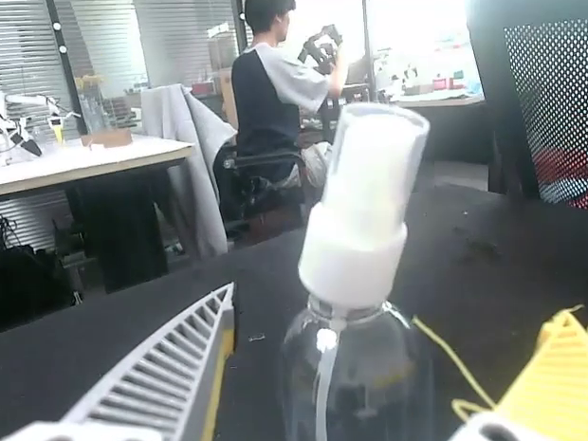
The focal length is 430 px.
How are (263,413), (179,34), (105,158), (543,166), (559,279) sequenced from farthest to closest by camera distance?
1. (179,34)
2. (105,158)
3. (543,166)
4. (559,279)
5. (263,413)

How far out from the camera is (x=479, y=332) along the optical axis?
0.266 meters

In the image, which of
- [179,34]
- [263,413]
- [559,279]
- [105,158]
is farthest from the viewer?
[179,34]

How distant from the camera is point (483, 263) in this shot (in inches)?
13.81

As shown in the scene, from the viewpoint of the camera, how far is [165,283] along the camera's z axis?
0.379 metres

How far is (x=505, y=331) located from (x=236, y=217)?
4.617ft

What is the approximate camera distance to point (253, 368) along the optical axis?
258 millimetres

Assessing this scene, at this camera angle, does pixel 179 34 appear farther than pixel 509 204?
Yes

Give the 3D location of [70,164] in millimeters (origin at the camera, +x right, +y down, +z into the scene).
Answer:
(-597, -149, 1146)

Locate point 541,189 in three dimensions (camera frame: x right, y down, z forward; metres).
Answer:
(0.266, -0.034, 0.472)

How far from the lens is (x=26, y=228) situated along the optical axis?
72.55 inches

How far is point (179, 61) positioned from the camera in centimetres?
241.4

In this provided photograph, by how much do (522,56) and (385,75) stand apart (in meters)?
1.904

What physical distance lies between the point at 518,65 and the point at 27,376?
47.4 centimetres

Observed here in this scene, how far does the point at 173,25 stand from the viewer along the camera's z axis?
2367 mm

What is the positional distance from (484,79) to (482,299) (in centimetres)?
25.5

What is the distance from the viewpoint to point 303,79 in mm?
1515

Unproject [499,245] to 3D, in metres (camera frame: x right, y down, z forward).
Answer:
(0.178, 0.021, 0.379)

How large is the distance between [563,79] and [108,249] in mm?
1238

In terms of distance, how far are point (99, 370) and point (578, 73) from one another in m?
0.435

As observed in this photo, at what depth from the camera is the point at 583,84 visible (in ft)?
1.218

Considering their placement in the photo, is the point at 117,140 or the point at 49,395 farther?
the point at 117,140

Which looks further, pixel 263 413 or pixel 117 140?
pixel 117 140
